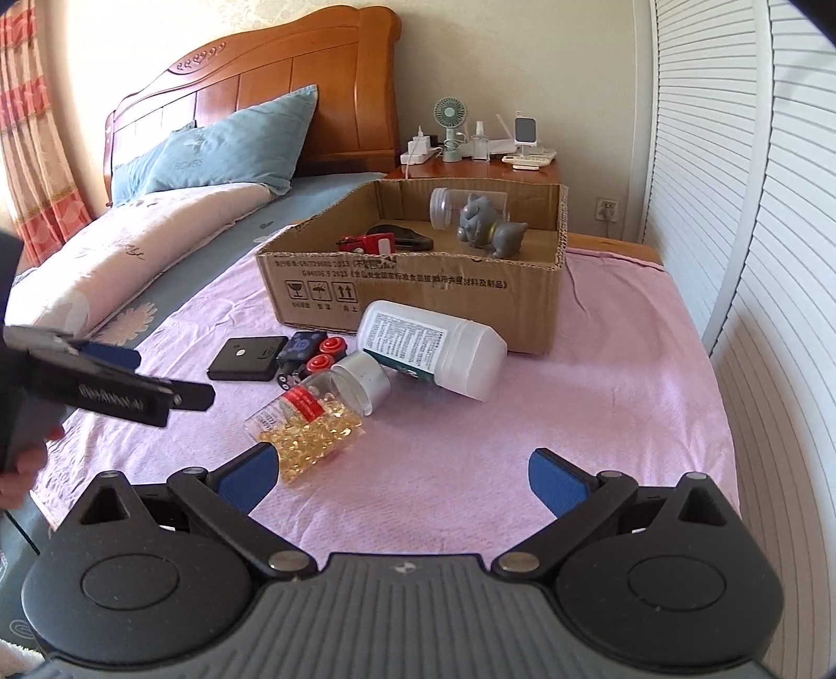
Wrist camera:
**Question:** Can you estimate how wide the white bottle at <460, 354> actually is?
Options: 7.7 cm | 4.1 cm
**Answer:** 4.1 cm

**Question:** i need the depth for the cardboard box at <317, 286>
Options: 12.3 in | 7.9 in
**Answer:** 12.3 in

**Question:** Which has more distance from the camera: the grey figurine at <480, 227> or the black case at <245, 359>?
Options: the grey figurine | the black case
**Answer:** the grey figurine

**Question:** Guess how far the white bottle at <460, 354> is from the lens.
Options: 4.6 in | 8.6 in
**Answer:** 8.6 in

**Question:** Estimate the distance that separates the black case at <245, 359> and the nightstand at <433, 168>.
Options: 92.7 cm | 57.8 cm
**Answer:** 92.7 cm

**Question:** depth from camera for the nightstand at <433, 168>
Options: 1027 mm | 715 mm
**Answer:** 1027 mm

